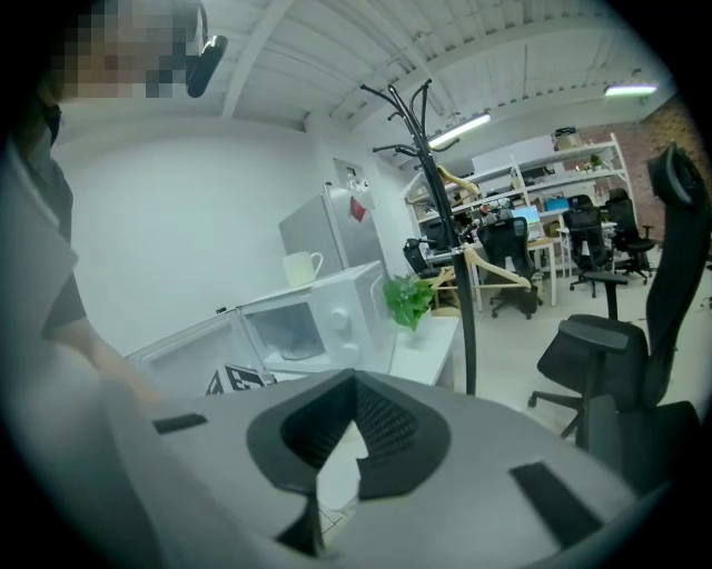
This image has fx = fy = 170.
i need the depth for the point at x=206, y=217 885 mm
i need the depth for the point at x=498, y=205 1209 mm
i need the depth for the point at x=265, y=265 1166 mm
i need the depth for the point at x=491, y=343 1221 mm
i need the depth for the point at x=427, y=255 2881 mm
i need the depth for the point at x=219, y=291 927 mm
